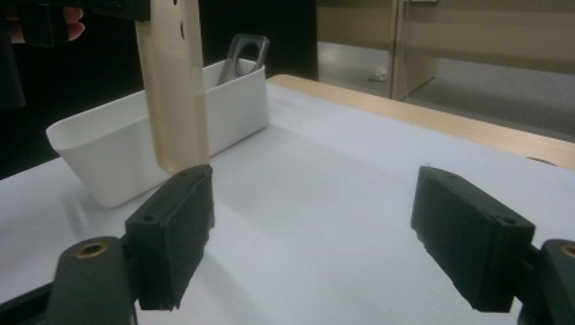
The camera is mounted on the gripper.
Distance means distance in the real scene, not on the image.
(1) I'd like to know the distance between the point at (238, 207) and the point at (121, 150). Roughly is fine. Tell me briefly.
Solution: Looks like 15 cm.
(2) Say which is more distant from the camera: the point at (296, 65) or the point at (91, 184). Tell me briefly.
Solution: The point at (296, 65), by depth.
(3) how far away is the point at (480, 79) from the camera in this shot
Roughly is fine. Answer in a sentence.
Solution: Its depth is about 209 cm.
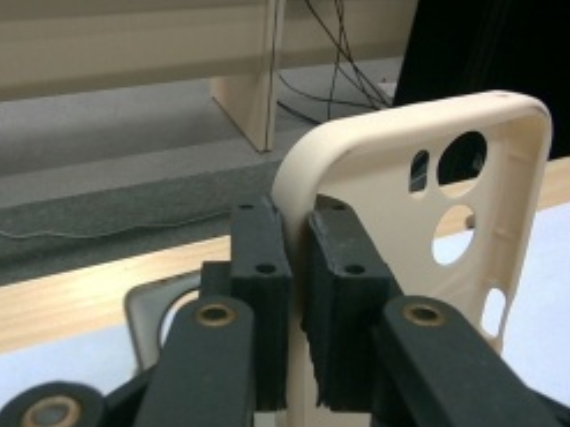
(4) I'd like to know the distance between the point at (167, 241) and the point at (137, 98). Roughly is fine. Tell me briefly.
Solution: Looks like 108 cm.
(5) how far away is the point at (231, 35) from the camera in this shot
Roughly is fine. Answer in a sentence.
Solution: Its depth is about 165 cm.
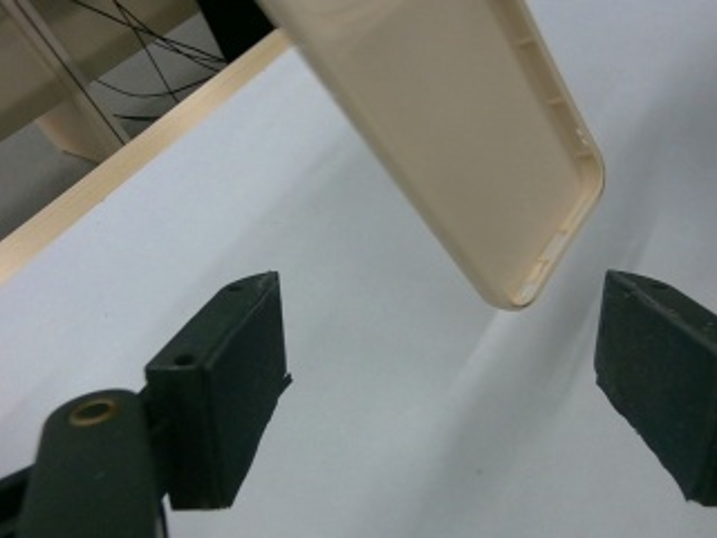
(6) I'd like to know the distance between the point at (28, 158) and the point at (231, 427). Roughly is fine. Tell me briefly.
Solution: Looks like 252 cm.
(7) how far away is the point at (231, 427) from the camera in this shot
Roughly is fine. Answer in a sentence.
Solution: Its depth is about 8 cm.
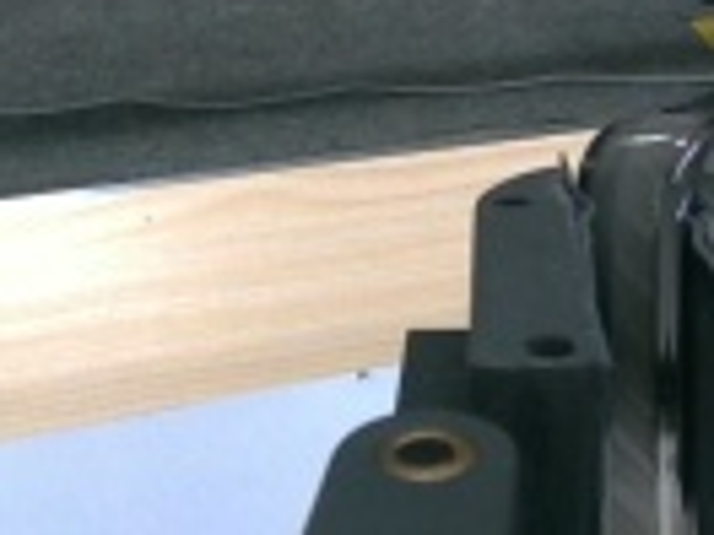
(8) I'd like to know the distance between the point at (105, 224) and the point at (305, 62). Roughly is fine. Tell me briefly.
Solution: Looks like 122 cm.
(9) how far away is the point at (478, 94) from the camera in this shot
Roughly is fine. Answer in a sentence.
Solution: Its depth is about 153 cm.
